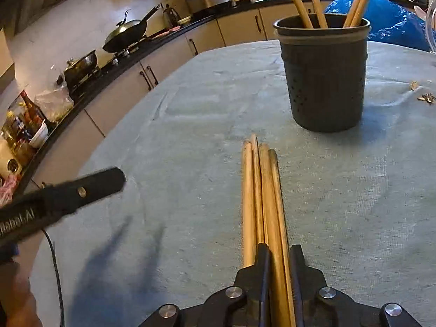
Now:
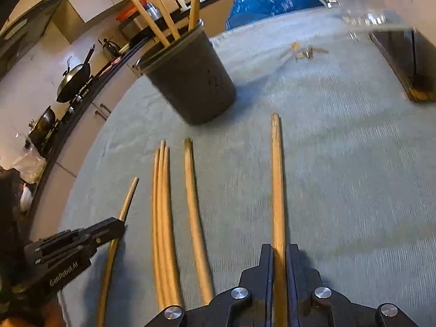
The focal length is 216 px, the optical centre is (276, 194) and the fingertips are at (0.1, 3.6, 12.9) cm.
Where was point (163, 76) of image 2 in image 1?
[304, 59]
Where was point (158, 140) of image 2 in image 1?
[249, 128]
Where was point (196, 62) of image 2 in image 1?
[351, 65]
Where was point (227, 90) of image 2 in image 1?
[359, 106]
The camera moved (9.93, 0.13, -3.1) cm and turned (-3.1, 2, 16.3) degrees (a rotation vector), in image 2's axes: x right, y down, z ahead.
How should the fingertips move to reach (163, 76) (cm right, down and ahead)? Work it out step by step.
In image 1: (304, 59)
Lens distortion: too large to triangulate
Depth by eye ~ 16.1 cm
Right of the camera ~ -10.7 cm
Down from the camera ~ -11.2 cm
Offset = (right, down, depth) - fingertips = (-10.7, -11.2, 16.1) - (0.1, 3.6, 12.9) = (-10.8, -14.8, 3.2) cm
If I closed now, would that point be between the fingertips? no
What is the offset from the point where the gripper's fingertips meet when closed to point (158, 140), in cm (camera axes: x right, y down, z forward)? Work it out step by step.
In image 1: (249, 128)
Lens distortion: too large to triangulate
Depth by eye ~ 24.5 cm
Right of the camera ~ -15.3 cm
Down from the camera ~ -7.0 cm
Offset = (right, down, depth) - fingertips = (-15.3, -7.0, 24.5) - (0.1, 3.6, 12.9) = (-15.4, -10.6, 11.6) cm
If I closed now, would that point be between the fingertips? no
